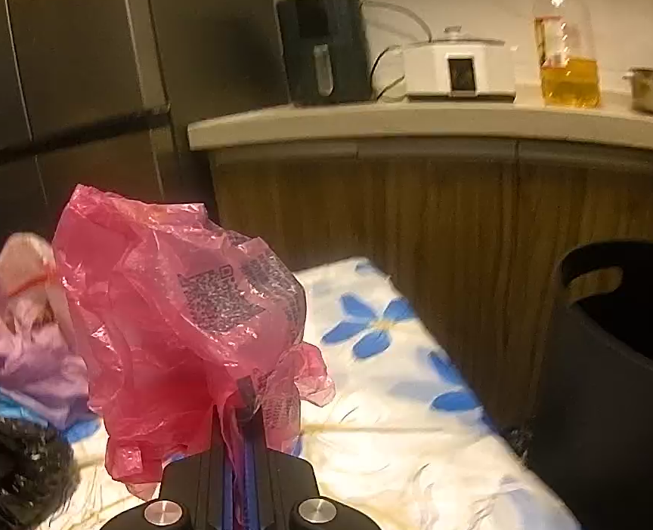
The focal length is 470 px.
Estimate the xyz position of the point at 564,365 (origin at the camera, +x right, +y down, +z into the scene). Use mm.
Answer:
(147, 56, 254)

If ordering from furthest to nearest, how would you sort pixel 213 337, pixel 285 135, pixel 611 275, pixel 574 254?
pixel 285 135 → pixel 611 275 → pixel 574 254 → pixel 213 337

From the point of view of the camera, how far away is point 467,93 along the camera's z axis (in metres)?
0.948

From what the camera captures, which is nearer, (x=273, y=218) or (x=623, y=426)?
(x=623, y=426)

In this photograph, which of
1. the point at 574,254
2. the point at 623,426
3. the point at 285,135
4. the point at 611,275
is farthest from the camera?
the point at 285,135

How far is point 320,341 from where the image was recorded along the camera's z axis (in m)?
0.398

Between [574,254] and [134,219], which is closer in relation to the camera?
[134,219]

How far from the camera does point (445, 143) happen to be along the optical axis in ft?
2.612

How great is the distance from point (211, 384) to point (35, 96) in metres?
1.063

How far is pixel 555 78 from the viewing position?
96.6 cm

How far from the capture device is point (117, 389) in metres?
0.117

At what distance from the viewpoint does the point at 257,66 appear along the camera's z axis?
1197mm

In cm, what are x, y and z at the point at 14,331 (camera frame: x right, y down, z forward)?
(-23.8, 4.8, 29.9)

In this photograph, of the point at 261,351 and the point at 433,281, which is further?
the point at 433,281

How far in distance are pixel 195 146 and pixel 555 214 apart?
2.352ft

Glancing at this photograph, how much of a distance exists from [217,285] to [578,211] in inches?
32.00

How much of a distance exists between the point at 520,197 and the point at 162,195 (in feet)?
2.208

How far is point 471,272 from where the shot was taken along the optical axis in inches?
34.03

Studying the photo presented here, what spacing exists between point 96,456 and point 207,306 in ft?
0.652

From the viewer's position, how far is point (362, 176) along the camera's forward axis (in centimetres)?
86.7

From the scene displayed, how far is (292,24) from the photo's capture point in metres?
1.082

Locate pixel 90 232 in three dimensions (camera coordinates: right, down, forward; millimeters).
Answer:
(-66, -10, 120)

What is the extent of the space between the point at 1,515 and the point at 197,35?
101.3 centimetres
